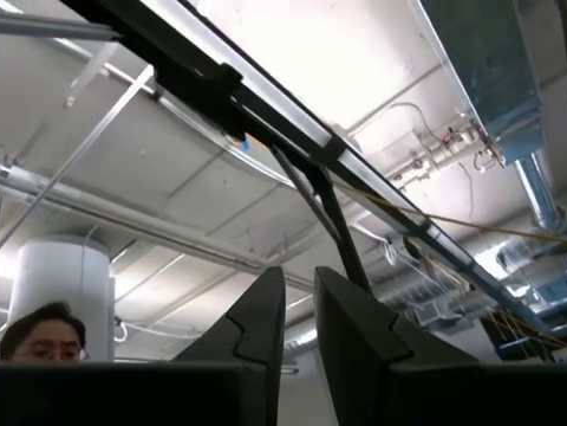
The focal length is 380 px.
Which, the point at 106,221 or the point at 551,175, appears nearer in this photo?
the point at 106,221

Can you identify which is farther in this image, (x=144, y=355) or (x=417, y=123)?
(x=144, y=355)

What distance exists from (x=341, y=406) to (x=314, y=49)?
233.7 centimetres

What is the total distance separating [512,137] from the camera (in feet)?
8.985

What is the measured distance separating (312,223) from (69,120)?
2293mm

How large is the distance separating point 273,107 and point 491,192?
10.359 feet

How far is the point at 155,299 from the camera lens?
4152 mm

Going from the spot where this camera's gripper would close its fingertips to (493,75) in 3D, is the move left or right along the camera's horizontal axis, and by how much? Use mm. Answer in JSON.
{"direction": "right", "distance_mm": 1166}

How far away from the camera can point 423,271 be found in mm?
4617

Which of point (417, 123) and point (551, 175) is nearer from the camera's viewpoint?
point (417, 123)

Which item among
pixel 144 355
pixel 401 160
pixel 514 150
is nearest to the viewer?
pixel 514 150

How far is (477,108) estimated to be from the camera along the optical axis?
241.7cm

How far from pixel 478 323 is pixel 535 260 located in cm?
123.4

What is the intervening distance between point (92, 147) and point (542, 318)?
18.775ft

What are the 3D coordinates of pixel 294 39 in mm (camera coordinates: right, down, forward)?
(60, -958, 2121)

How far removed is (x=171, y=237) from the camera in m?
3.083

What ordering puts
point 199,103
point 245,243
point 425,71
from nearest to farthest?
point 199,103, point 425,71, point 245,243

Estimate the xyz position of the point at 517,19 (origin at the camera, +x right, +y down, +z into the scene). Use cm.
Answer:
(112.1, -92.5, 186.9)

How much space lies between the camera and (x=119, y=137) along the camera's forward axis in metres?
2.420

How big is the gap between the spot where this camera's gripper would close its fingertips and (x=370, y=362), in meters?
0.043

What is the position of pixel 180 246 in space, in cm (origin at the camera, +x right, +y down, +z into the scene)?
(-87.4, 28.4, 318.9)

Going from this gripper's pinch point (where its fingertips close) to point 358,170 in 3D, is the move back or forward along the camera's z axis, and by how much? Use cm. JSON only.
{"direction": "forward", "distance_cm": 184.2}

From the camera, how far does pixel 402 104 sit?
2727mm

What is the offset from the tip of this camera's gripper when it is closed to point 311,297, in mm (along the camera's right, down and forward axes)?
(344, 1063, 4807)

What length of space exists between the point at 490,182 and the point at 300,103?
2870 mm

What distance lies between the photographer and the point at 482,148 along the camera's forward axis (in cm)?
289.9

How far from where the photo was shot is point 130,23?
629mm
